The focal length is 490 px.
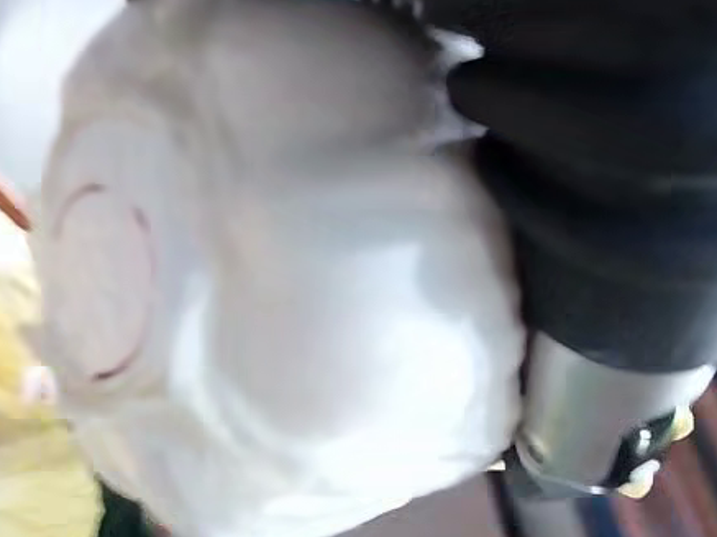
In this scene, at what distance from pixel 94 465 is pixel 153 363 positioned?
0.038m

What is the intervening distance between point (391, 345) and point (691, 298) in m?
0.042

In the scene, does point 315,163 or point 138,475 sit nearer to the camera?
point 315,163

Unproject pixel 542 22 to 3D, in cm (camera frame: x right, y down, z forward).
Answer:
(2.1, -2.8, 5.9)

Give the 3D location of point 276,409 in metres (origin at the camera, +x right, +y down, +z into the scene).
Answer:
(-0.014, 0.023, 0.081)

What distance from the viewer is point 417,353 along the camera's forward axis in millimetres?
79

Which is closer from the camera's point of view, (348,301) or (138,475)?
(348,301)

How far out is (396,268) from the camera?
2.94 inches

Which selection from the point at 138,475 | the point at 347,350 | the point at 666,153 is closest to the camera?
the point at 666,153

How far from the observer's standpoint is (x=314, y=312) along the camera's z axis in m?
0.073

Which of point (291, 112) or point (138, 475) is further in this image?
point (138, 475)

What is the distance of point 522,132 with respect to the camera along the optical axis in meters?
0.065

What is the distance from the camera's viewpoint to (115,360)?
0.293 ft

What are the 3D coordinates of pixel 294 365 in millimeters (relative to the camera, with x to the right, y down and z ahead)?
(-10, 15, 76)

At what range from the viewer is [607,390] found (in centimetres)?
8.5

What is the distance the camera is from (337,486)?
0.292 ft

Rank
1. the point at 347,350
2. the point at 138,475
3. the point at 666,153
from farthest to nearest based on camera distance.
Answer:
the point at 138,475 → the point at 347,350 → the point at 666,153

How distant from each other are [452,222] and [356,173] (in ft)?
0.055

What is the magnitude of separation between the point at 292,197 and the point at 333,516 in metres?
0.064

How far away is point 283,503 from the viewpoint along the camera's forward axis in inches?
3.75

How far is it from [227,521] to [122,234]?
6.1cm

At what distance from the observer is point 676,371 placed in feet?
0.257
